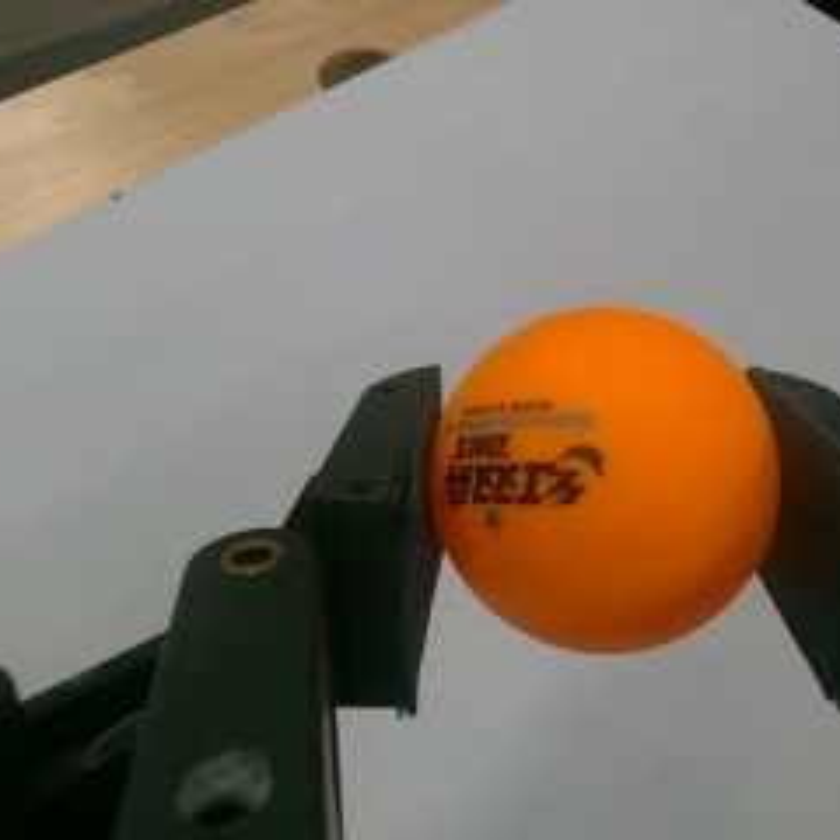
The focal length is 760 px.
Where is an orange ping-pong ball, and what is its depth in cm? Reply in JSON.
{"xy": [607, 477], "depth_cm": 8.1}
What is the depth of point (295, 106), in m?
0.344
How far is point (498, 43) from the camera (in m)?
0.392
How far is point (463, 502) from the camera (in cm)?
8.7
